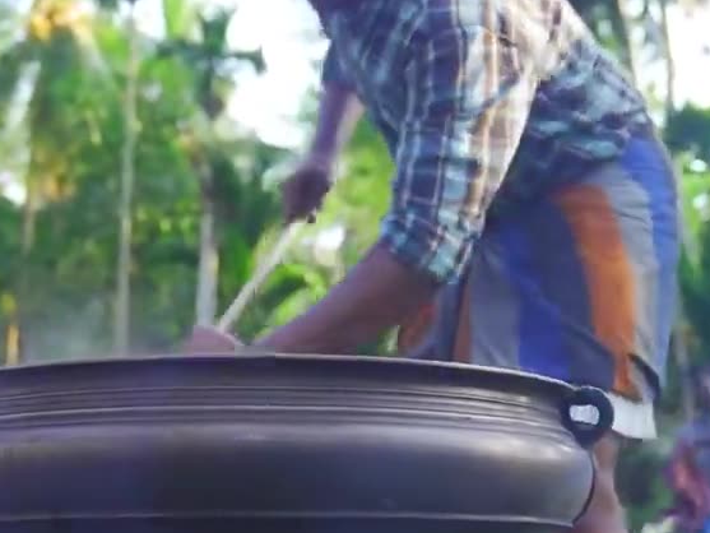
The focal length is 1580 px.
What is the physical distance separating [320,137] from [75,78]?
20591 millimetres

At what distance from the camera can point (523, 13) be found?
2.24 m

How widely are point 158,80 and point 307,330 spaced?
2275 cm

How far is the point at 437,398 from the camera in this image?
176 centimetres

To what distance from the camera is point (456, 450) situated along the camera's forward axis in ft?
5.68

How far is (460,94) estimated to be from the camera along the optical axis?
2070 millimetres

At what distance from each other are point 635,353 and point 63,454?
104cm

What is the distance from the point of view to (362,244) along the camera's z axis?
2270 centimetres

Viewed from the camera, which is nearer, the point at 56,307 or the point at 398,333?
the point at 398,333

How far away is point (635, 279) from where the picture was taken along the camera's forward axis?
2.47 m

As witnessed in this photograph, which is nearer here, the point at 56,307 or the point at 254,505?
the point at 254,505

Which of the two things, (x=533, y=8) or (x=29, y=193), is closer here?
(x=533, y=8)

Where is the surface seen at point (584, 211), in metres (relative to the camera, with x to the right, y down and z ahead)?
(0.36, -0.09, 2.49)

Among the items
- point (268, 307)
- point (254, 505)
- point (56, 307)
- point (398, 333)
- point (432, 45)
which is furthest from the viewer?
point (56, 307)

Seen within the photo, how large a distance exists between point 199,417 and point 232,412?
36 mm

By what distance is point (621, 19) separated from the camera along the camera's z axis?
18165 mm

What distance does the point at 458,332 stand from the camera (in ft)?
8.86

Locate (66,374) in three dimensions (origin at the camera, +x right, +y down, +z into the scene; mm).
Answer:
(-319, 119, 1737)

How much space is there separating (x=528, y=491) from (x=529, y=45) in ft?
2.26

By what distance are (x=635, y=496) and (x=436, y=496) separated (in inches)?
700

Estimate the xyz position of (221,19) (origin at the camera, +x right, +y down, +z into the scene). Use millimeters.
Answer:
(-1860, -3424, 21967)

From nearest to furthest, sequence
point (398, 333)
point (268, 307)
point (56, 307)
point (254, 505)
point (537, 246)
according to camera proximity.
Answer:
point (254, 505)
point (537, 246)
point (398, 333)
point (268, 307)
point (56, 307)

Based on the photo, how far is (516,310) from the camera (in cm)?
256
